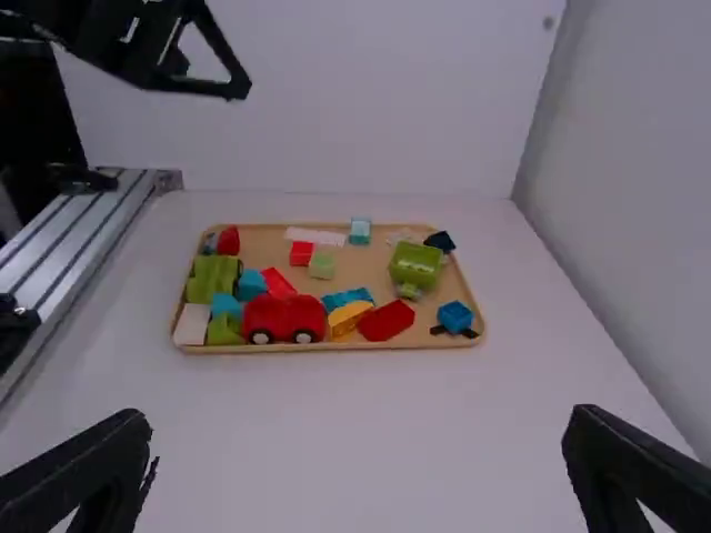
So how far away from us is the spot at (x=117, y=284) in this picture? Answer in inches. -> 22.5 inches.
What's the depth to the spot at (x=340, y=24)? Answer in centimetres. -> 65.6 centimetres.
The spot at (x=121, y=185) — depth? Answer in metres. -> 0.722 metres.
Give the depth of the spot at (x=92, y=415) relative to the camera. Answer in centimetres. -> 41.6 centimetres.
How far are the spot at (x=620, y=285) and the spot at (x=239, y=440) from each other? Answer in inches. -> 19.9 inches.
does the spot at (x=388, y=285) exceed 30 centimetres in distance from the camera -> Yes.
